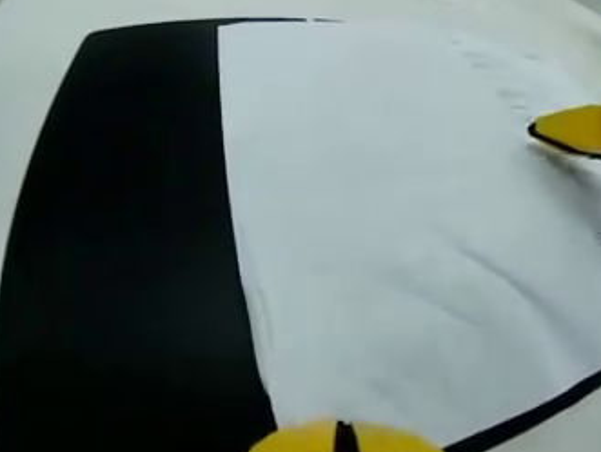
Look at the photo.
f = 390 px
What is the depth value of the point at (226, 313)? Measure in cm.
13.9 cm.

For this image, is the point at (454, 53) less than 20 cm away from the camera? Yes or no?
No.

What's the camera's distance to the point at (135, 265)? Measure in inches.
5.7 in.

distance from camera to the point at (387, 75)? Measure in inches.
9.6 in.

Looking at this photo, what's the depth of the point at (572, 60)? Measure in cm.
40.9 cm.

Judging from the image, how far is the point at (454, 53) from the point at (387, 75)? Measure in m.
0.093 m.

